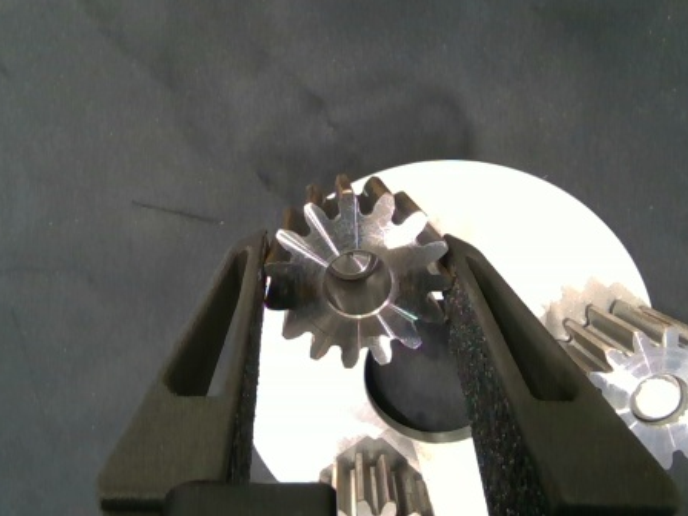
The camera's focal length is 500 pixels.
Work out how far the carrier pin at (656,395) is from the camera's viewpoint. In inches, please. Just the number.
5.5
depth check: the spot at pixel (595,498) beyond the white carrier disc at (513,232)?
No
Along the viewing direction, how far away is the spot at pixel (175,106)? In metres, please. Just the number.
0.157
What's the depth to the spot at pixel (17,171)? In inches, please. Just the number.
6.3
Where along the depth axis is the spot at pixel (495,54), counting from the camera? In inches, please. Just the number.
6.1
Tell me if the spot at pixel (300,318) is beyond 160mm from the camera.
No
